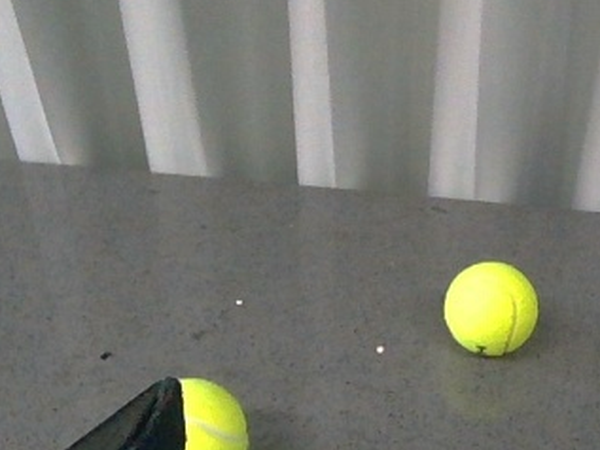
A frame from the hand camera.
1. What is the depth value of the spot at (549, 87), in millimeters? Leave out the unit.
683
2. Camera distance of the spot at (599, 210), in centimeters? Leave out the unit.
71.9
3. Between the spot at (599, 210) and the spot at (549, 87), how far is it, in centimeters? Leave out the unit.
13.6
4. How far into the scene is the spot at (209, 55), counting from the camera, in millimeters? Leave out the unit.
748
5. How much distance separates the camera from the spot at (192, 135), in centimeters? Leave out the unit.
78.9
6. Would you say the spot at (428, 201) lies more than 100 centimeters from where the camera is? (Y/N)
N
